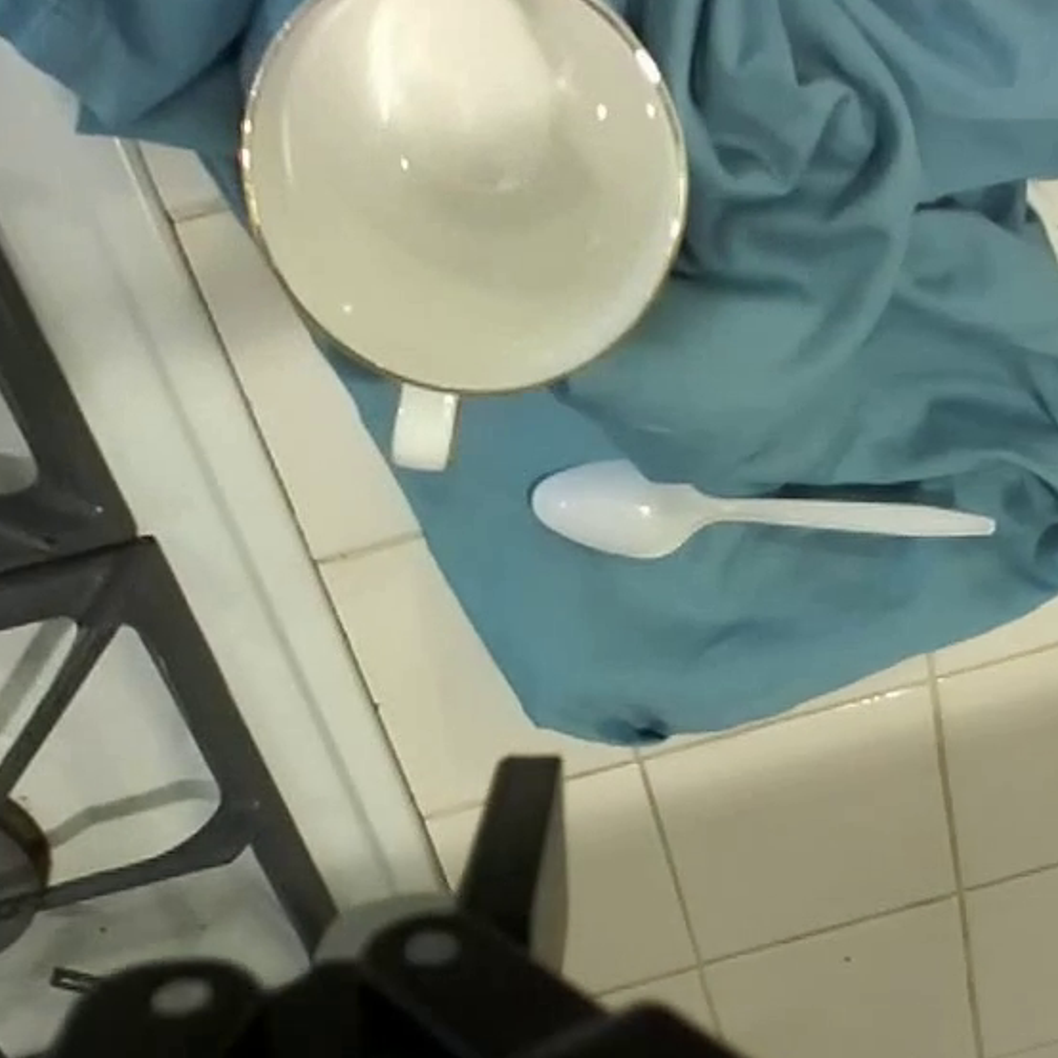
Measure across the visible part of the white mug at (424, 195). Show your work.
Physical size ≈ 9.0 cm
Opposite edges: (288, 293), (638, 43)
Size in pixels = √((638 - 288)² + (293 - 43)²) = 430 px
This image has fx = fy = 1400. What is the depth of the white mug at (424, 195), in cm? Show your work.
Depth = focal length · physical size / size in pixels = 1400 · 9.0 / 430 = 29.3 cm
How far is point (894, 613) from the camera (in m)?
0.439
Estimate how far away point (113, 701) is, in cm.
48.5
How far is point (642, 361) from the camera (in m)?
0.368
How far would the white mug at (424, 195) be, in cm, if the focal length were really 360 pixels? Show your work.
Depth = focal length · physical size / size in pixels = 360 · 9.0 / 430 = 7.5 cm
